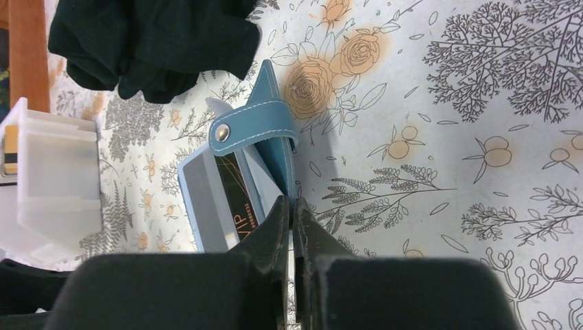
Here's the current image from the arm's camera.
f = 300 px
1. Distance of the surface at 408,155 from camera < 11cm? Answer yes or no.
no
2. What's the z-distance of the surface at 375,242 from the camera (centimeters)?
17.3cm
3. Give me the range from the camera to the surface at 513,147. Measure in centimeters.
13.9cm
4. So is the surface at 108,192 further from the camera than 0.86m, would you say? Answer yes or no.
no
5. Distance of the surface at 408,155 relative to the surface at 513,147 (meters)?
0.048m
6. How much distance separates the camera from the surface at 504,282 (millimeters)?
137mm
